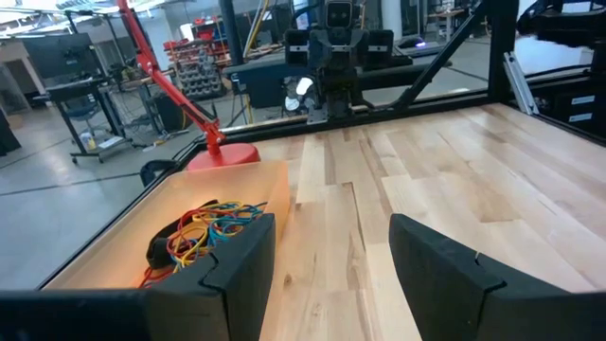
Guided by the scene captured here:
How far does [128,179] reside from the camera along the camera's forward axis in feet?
7.754

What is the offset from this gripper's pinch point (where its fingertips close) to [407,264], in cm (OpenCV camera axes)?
(2.0, 0.8, -1.9)

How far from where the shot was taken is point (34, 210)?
7.161 ft

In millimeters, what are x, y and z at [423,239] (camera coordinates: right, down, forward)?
(32, 18, 83)

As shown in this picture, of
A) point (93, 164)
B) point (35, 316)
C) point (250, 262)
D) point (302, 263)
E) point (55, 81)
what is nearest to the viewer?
point (35, 316)

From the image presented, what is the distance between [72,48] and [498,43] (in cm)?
402.3

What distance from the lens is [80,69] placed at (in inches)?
130.85

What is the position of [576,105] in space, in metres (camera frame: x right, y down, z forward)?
(0.603, -0.151, 0.677)

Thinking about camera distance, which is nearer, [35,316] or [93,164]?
[35,316]

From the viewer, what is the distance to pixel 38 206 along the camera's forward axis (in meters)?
2.227

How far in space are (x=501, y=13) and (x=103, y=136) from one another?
3.795 meters

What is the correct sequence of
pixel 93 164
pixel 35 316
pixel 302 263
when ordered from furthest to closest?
pixel 93 164 → pixel 302 263 → pixel 35 316

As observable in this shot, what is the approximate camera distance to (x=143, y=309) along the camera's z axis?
1.37 inches

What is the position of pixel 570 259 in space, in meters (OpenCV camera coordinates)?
(0.233, 0.075, 0.267)

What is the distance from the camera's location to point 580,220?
305 millimetres

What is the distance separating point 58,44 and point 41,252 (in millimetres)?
2505

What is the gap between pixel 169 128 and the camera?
3.334 meters

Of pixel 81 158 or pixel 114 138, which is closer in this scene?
pixel 81 158

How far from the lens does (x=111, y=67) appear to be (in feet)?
11.417

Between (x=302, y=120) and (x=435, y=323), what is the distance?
590 millimetres

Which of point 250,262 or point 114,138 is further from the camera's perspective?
point 114,138

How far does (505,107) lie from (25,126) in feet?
18.411

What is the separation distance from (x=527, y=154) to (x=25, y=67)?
17.275ft

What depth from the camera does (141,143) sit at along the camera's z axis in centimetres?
302.5

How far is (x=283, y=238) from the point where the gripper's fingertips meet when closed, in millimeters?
244

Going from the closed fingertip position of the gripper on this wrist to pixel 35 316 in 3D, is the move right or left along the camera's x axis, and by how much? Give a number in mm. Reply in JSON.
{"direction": "left", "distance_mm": 41}

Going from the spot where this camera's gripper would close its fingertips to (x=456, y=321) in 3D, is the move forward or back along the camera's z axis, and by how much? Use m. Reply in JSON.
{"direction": "back", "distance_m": 0.043}
